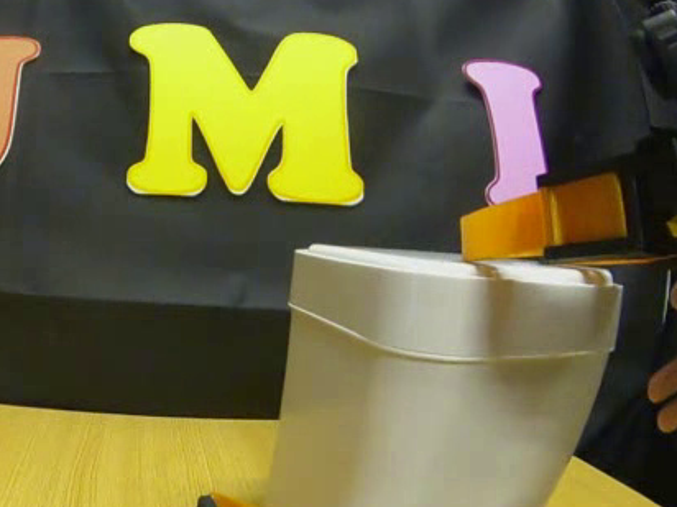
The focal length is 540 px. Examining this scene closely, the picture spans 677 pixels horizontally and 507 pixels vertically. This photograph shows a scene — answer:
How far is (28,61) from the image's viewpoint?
0.621 metres

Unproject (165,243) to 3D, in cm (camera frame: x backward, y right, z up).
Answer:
(-69.0, -23.6, 1.6)

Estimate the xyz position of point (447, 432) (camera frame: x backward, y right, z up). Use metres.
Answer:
(-0.266, 0.067, -0.101)

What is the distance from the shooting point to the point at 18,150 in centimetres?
60.8

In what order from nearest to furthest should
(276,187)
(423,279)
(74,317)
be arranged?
(423,279)
(74,317)
(276,187)

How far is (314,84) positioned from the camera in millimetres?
809

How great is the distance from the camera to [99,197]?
2.146 ft

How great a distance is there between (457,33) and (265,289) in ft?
2.240

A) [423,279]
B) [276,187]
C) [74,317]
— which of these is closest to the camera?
[423,279]

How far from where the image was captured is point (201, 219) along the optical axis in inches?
28.16

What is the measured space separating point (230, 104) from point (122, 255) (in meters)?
0.303

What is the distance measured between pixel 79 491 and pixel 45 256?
37.3cm

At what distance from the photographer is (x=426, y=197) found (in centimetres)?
87.7

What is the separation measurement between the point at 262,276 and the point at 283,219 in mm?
100

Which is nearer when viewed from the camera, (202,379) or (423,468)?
(423,468)

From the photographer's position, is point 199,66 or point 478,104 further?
point 478,104

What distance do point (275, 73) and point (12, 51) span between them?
1.311 feet

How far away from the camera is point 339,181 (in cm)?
81.4

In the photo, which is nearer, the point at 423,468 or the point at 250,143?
the point at 423,468

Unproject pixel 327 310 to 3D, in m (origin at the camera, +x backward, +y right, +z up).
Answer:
(-0.335, -0.006, -0.040)

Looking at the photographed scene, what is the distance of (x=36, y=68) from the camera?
2.056ft

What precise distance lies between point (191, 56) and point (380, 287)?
0.616 metres

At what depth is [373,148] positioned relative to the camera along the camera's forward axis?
0.842 metres
